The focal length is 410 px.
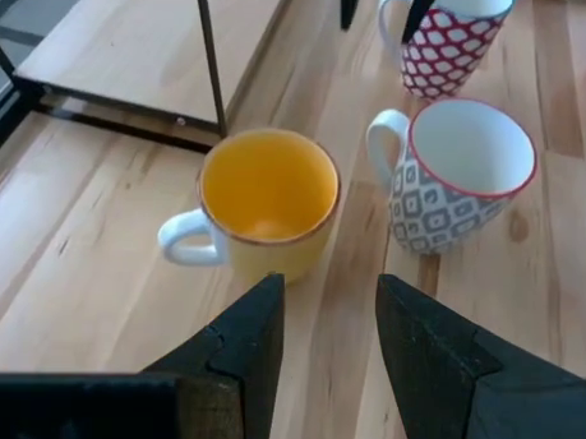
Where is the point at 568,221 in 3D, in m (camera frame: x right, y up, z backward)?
(0.249, -0.002, -0.366)

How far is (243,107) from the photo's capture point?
0.420m

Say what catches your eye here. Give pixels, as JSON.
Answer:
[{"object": "red-rimmed mug", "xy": [458, 174]}]

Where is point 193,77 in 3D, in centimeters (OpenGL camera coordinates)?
(-9.0, 12.8, -37.4)

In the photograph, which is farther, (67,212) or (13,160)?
(13,160)

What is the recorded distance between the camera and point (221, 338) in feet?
0.226

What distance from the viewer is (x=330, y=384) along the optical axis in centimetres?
28.8

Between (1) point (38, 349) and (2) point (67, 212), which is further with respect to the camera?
(2) point (67, 212)

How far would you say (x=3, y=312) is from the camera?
305 mm

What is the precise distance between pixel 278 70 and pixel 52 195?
255 mm

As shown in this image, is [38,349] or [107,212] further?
[107,212]

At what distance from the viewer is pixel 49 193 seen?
0.359 metres

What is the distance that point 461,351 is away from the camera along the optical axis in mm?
66

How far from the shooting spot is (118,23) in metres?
0.407

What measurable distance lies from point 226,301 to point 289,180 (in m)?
0.104

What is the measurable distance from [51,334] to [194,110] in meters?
0.206

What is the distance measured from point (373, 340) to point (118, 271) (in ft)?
0.668

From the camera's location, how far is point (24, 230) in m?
0.339
